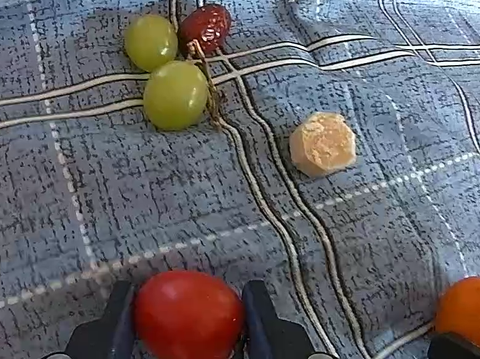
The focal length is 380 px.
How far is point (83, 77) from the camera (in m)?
0.159
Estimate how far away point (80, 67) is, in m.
0.160
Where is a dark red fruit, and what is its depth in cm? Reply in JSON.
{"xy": [208, 24], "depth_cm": 15.9}
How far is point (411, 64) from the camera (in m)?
0.183
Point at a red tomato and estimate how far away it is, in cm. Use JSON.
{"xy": [188, 315], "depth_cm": 10.3}
